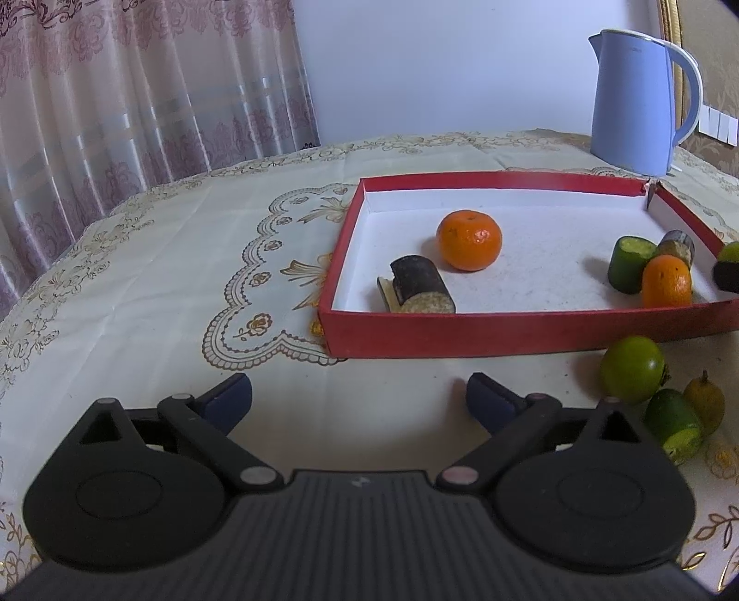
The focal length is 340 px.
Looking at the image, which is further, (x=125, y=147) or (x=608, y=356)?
(x=125, y=147)

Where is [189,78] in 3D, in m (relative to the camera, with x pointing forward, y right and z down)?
(0.704, -0.455, -0.571)

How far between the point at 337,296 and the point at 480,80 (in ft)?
3.462

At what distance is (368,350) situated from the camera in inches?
6.80

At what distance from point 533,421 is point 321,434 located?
0.097 metres

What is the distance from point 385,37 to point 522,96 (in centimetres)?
48.3

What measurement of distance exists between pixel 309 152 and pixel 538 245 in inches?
17.04

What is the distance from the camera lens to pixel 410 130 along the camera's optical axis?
1091 mm

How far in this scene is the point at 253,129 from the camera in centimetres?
101.3

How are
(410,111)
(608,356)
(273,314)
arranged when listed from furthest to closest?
(410,111) > (273,314) > (608,356)

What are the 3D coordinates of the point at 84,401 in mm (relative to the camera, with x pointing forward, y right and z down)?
(168, -186, 73)

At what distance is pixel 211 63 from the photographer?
2.474ft

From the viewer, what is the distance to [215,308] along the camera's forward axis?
9.18 inches

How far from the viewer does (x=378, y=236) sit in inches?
10.87

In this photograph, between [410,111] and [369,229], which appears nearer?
[369,229]

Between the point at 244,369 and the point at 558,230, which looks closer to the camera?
the point at 244,369

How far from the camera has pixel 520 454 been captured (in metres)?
0.067

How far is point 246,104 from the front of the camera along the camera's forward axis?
963 mm

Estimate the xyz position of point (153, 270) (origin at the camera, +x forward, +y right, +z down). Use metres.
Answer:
(0.295, -0.203, -0.023)

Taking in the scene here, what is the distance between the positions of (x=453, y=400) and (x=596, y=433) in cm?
8.7

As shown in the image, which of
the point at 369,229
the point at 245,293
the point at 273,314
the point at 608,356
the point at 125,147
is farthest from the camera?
the point at 125,147

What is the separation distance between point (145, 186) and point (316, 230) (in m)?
0.662

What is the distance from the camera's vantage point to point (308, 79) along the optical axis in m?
1.092
